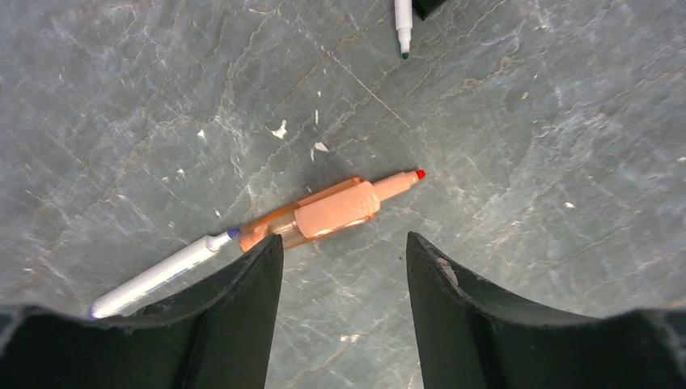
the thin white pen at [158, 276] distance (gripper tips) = 13.6 cm
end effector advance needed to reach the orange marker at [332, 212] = 4.0 cm
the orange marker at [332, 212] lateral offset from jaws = left 0.7 cm
